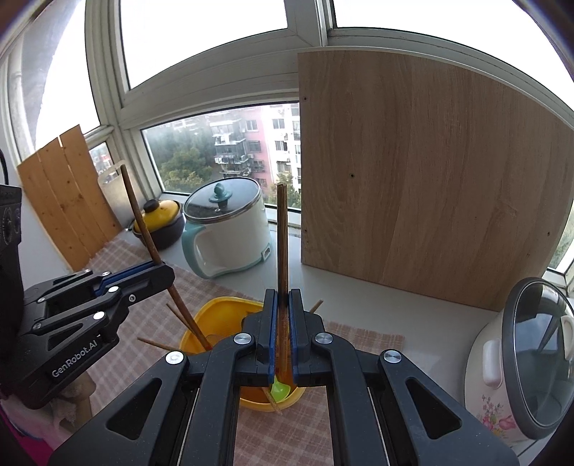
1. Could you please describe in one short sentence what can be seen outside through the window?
There are green trees and apartment buildings outside the window.
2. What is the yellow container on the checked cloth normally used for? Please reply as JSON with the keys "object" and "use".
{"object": "yellow container", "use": "holding or storing things"}
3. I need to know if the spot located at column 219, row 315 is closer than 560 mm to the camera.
Yes.
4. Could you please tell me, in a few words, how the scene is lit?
Bright daylight from the windows
